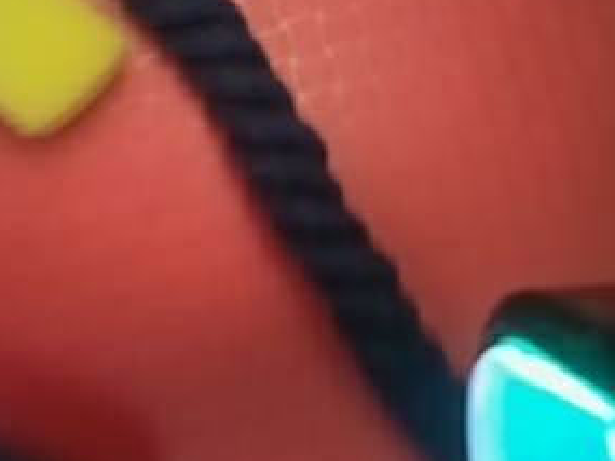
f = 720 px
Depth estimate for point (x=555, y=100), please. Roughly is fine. 7 inches.
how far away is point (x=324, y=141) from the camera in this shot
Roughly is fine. 6 inches.
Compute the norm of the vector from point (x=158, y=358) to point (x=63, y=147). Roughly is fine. 2 inches.
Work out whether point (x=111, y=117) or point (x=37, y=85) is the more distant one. Point (x=111, y=117).
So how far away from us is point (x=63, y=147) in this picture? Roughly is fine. 6 inches.
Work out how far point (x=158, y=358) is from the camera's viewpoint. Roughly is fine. 6 inches.
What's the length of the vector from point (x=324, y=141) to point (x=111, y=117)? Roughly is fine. 2 inches.
